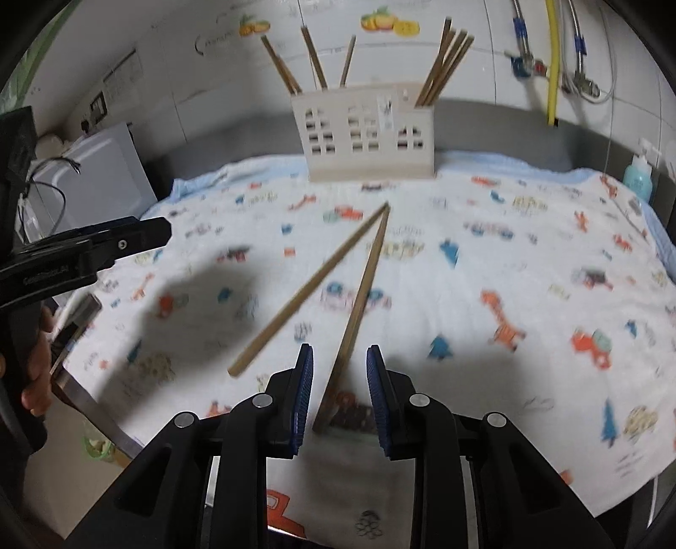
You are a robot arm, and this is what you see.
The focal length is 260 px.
**Question:** How far into the scene is pixel (401,281), counting from the camera? (in cm) Format: JSON
**Answer:** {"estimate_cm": 19.9}

**Question:** how far away is pixel (235,87) from the camera in this shot
(in cm) Format: JSON
**Answer:** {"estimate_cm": 37.6}

**Question:** please estimate depth for pixel (412,325)
(in cm) Format: JSON
**Answer:** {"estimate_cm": 16.9}

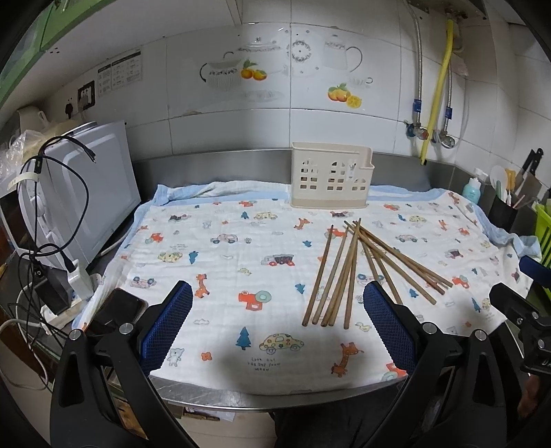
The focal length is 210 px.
**Question:** How far into the scene is pixel (292,140), counting from the camera? (in cm) Format: JSON
**Answer:** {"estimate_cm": 54.3}

**Question:** how far away is pixel (354,287) from the camera in this shot
(in cm) Format: JSON
**Answer:** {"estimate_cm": 29.7}

**Question:** please estimate depth for pixel (265,370)
(in cm) Format: JSON
**Answer:** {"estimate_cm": 19.4}

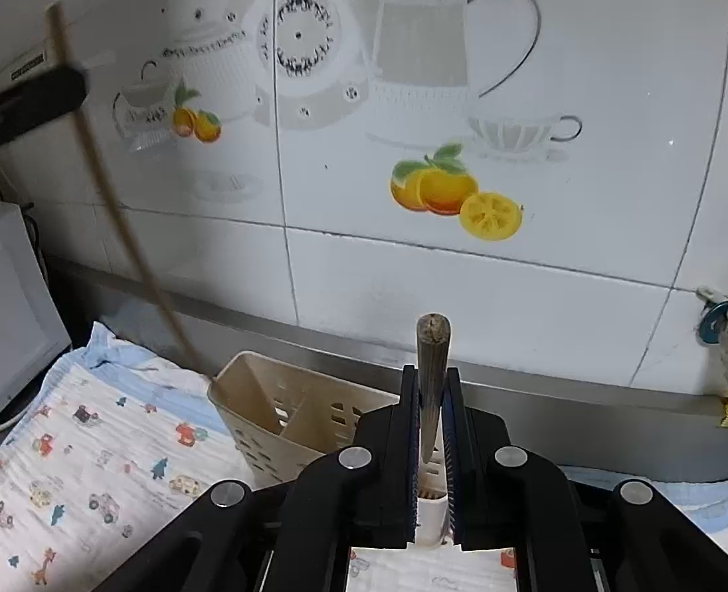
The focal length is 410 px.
**Question:** How far into the scene is pixel (475,208), counting from the camera? (in cm) Format: JSON
**Answer:** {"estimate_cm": 28.6}

**Question:** how far away is pixel (265,221) from the camera in this shot
(in cm) Format: JSON
**Answer:** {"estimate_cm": 36.4}

**Question:** please estimate depth for pixel (390,32)
(in cm) Format: JSON
**Answer:** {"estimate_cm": 23.7}

